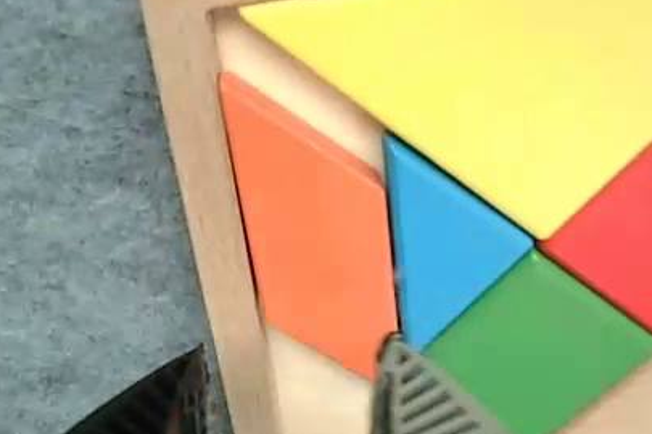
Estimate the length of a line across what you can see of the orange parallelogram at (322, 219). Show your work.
Actual size ≈ 2.6 cm
Endpoints: (246, 233), (385, 208)
Size in the image = √((385 − 246)² + (233 − 208)²) = 141 px
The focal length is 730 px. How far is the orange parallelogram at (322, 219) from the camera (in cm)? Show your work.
Depth = focal length × actual size / size in the image = 730 × 2.6 / 141 = 13.5 cm
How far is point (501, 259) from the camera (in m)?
0.134
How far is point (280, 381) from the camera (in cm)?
15.9
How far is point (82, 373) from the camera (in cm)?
16.4
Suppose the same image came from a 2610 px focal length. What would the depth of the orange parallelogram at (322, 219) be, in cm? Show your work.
Depth = focal length × actual size / size in the image = 2610 × 2.6 / 141 = 48.1 cm
